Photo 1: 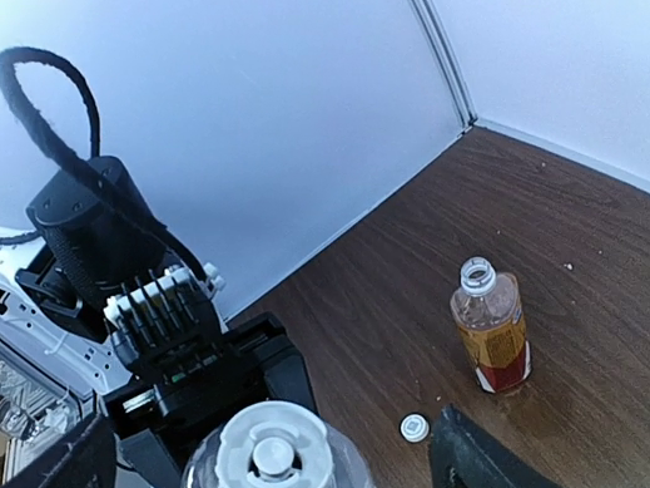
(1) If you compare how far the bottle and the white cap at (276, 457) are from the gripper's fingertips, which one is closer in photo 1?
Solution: The white cap
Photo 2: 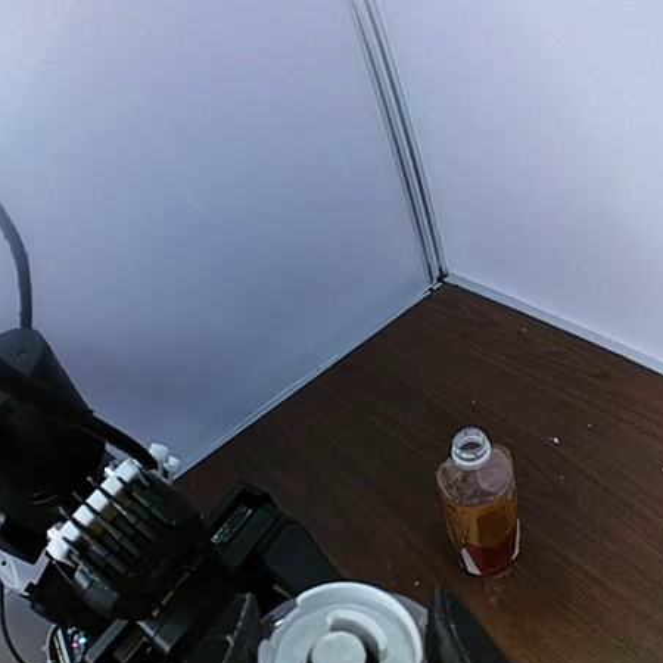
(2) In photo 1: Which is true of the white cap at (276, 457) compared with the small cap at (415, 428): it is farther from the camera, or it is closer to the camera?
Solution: Closer
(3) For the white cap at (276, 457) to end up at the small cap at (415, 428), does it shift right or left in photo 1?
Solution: Right
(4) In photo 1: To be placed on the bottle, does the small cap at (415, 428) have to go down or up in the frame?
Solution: Up
